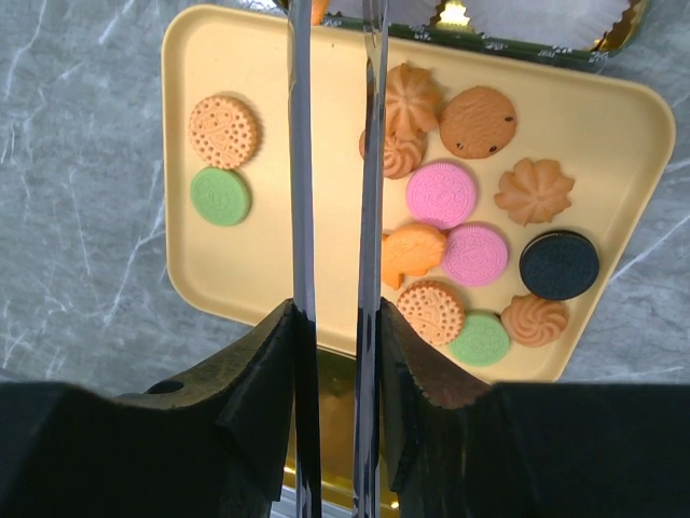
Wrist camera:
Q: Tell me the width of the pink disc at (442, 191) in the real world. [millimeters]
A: Around 44 mm across.
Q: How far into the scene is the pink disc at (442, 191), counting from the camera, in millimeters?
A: Roughly 268 mm.
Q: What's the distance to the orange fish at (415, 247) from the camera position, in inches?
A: 10.7 in.
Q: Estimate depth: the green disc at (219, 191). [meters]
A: 0.302 m or so.
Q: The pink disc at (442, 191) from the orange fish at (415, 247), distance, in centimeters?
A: 3.9 cm or so.
